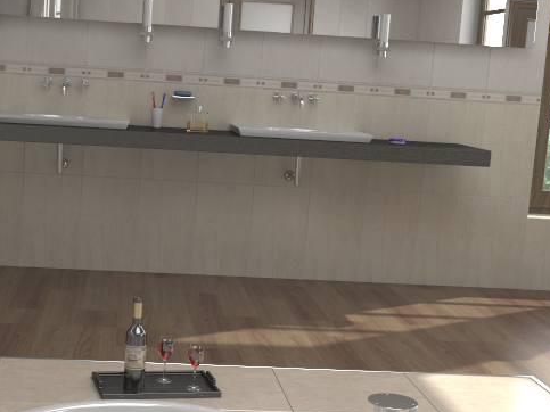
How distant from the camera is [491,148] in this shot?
218 inches

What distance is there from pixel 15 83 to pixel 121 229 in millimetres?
933

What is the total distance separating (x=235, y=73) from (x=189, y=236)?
2.92 ft

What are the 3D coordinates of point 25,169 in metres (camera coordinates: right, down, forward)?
(-1.30, -0.19, 5.19)

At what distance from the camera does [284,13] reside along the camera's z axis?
205 inches

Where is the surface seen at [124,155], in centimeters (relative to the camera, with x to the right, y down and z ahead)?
(-79, -27, 526)

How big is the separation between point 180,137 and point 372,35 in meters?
1.20

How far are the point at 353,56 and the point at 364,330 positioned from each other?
1620 mm

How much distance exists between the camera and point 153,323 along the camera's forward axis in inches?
168

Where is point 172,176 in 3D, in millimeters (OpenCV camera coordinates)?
(-542, -153, 5310)

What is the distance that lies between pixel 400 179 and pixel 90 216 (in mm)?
1668

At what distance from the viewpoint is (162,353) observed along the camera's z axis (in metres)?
3.42

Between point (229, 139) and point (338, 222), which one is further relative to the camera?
point (338, 222)

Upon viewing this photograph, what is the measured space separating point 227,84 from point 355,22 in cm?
73

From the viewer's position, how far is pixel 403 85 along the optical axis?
17.8 ft

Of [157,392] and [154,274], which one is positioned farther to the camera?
[154,274]

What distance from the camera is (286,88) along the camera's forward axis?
5.34 m

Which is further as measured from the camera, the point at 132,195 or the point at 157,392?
the point at 132,195

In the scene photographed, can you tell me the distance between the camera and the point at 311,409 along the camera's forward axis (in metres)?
3.32

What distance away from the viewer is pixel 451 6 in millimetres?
5322

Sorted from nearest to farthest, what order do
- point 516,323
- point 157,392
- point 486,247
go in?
point 157,392, point 516,323, point 486,247

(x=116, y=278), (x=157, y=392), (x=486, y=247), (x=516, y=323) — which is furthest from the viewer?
(x=486, y=247)

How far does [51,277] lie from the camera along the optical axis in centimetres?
506
